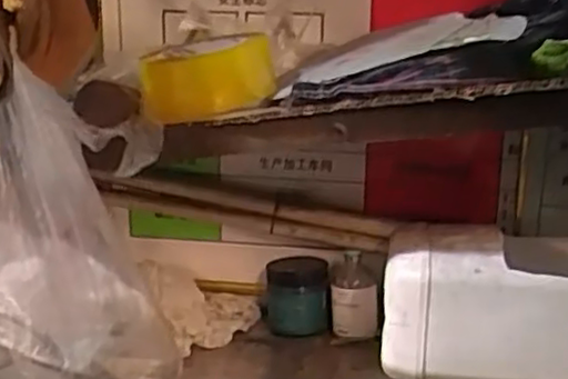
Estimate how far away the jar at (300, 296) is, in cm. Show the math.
Opposite edges: (297, 255), (297, 336)
Real size ≈ 9.4 cm
Size in the image = 336 − 255 = 81 px
Focal length ≈ 770 px
Depth = focal length × real size / size in the image = 770 × 9.4 / 81 = 89.4 cm
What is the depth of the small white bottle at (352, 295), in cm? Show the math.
Opposite edges: (353, 250), (356, 339)
Real size ≈ 10.1 cm
Size in the image = √((356 − 353)² + (339 − 250)²) = 89 px
Depth = focal length × real size / size in the image = 770 × 10.1 / 89 = 87.4 cm
